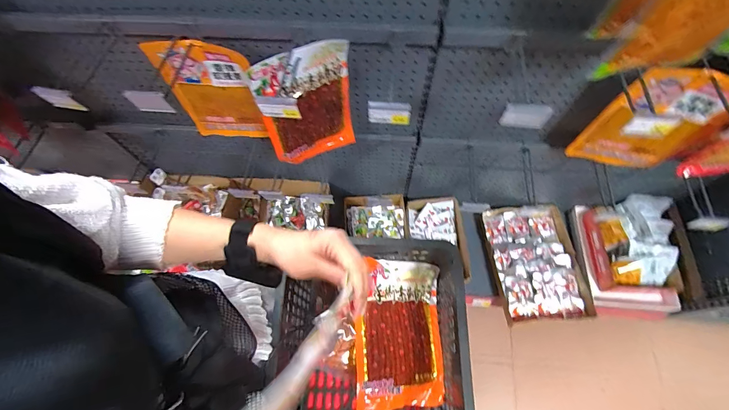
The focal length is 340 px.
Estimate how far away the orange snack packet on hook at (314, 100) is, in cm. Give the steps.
Edges: (294, 48), (329, 151)
Physical span: about 22.8 cm
Span in the image = sqrt((329 - 294)^2 + (151 - 48)^2) = 109 px
Depth = focal length * physical span / span in the image = 340 * 22.8 / 109 = 71.1 cm
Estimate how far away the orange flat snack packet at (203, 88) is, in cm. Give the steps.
Edges: (138, 44), (268, 136)
Physical span: about 34.2 cm
Span in the image = sqrt((268 - 138)^2 + (136 - 44)^2) = 159 px
Depth = focal length * physical span / span in the image = 340 * 34.2 / 159 = 73.1 cm
